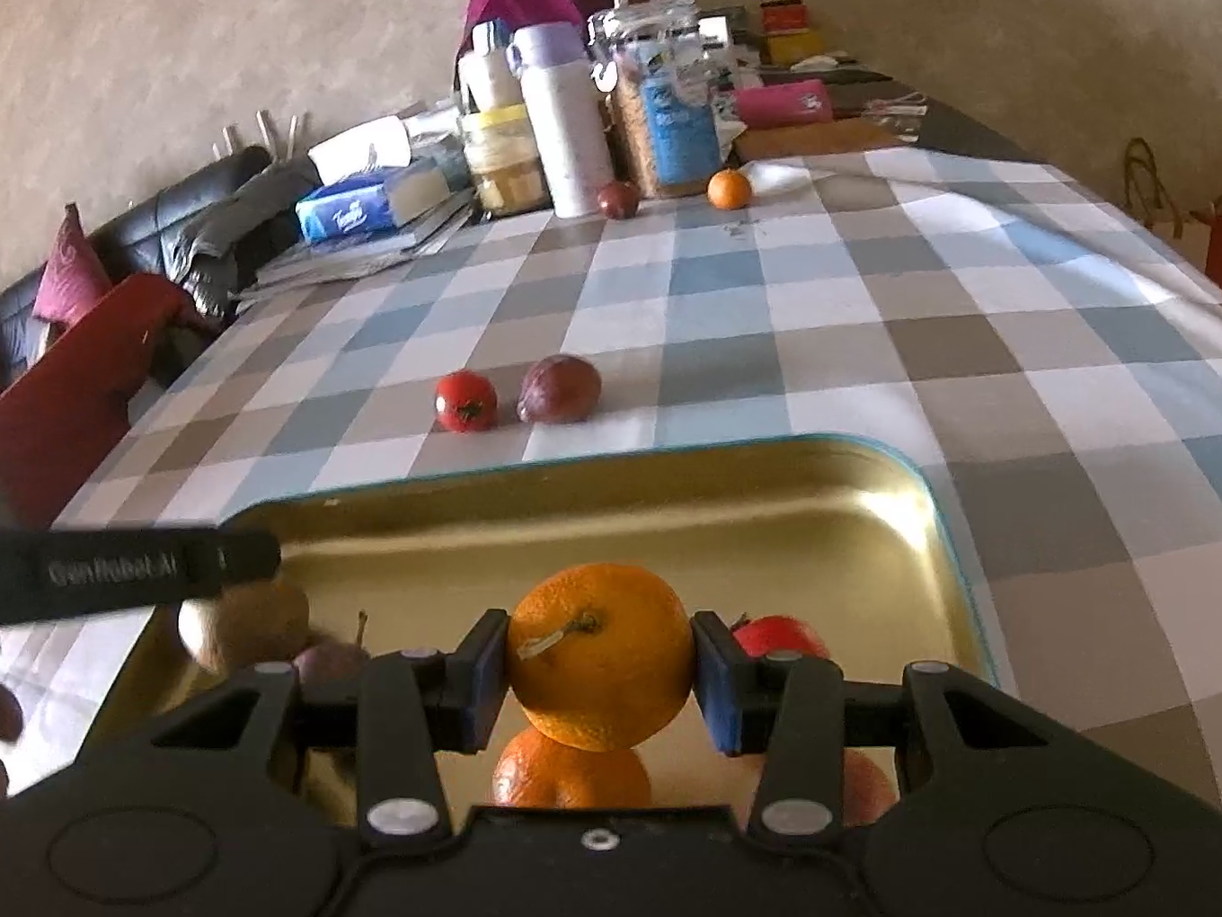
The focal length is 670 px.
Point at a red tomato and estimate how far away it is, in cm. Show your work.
Location: (464, 393)
Edges: (466, 369), (466, 431)
Span in the image = 431 - 369 = 62 px
True span ~ 3.2 cm
Depth = focal length * true span / span in the image = 670 * 3.2 / 62 = 34.6 cm
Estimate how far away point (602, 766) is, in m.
0.155
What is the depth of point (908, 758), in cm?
7.3
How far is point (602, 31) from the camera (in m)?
0.496
